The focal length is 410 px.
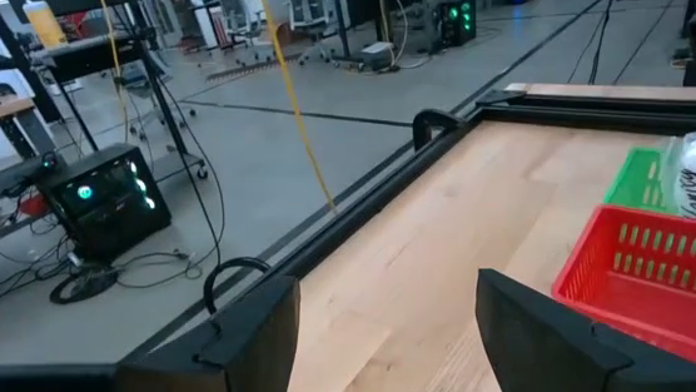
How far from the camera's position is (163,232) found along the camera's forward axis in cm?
227.9

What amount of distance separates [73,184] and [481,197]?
2.142 meters

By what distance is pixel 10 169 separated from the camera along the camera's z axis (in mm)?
2083

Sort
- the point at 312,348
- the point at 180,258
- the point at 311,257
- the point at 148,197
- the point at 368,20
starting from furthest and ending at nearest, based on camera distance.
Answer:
the point at 368,20 → the point at 148,197 → the point at 180,258 → the point at 311,257 → the point at 312,348

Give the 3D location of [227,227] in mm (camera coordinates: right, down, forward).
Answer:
(-655, 171, 2192)

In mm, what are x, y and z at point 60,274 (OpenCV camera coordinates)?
(-1528, 420, 2123)

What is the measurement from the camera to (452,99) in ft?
10.453

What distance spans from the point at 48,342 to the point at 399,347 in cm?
195.8

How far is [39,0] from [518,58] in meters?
3.586

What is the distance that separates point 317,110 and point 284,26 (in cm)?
247.1

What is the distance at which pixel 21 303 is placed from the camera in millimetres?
1955

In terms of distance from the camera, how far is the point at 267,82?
481.3 centimetres

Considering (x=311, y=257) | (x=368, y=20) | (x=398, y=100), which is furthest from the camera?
(x=368, y=20)

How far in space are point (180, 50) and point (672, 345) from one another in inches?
245.29

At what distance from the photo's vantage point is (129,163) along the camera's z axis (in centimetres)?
215.5

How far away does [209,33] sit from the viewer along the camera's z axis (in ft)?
18.484

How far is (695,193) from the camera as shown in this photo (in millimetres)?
296

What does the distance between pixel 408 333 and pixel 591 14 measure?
208.62 inches

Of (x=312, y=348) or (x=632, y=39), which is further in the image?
(x=632, y=39)

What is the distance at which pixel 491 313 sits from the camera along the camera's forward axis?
9.5 centimetres

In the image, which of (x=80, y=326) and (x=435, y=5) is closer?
(x=80, y=326)

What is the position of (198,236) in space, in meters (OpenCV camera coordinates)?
(-0.808, 0.218, 2.180)

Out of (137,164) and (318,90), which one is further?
(318,90)
